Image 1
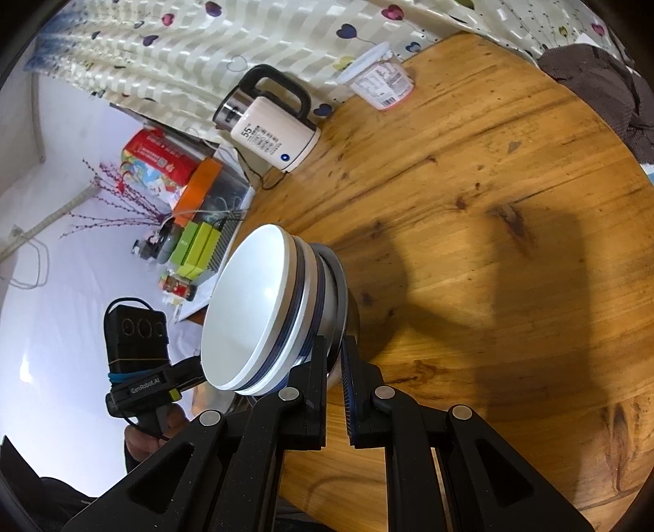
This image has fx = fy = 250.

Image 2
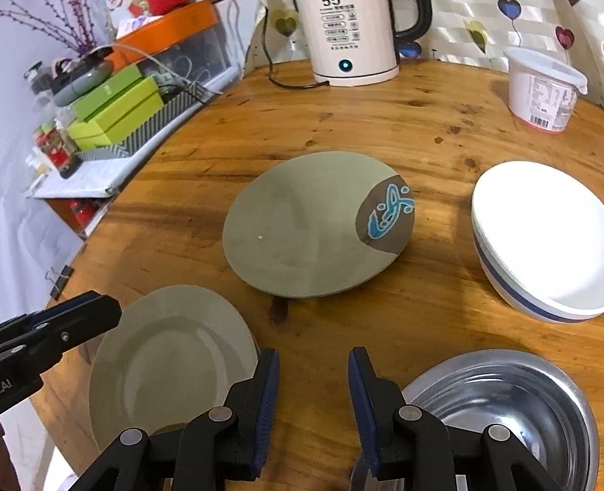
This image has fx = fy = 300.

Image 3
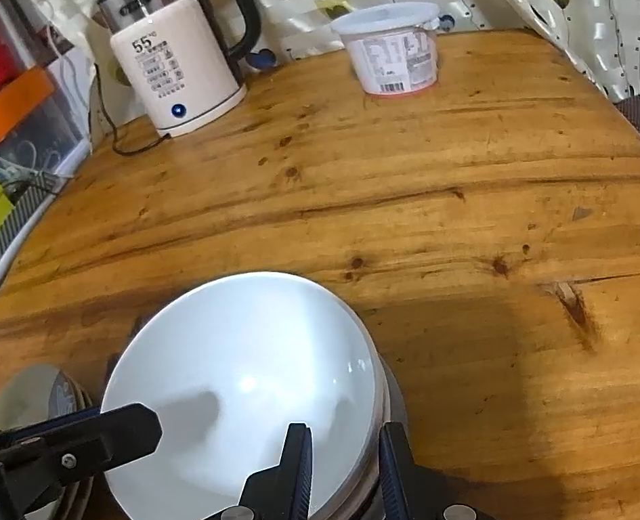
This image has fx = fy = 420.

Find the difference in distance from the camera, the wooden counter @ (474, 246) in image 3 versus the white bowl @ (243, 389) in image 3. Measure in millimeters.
77 mm
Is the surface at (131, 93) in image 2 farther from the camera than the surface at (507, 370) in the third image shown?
yes
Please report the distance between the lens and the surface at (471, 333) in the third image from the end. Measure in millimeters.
135 mm
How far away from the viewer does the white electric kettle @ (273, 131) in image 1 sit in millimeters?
477 mm
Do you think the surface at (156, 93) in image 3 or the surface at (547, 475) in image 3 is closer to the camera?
the surface at (547, 475) in image 3
